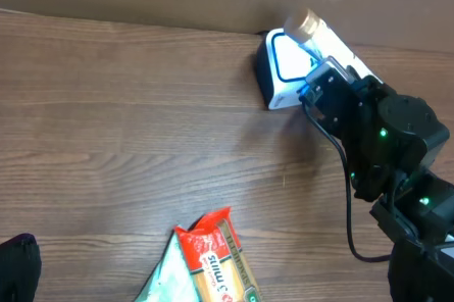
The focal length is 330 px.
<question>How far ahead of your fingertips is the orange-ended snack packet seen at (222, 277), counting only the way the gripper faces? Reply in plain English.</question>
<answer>Roughly 0.264 meters.</answer>
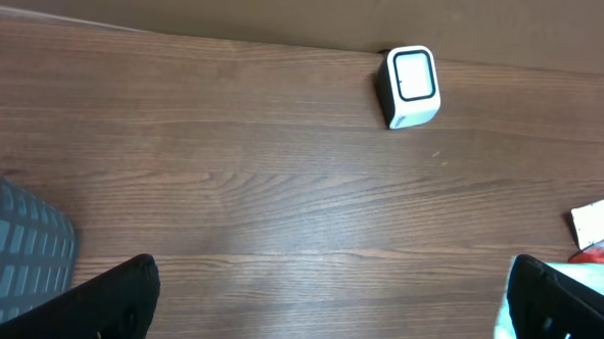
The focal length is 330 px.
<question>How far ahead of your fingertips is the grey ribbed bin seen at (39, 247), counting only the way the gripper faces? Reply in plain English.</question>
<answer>Roughly 0.195 meters.</answer>
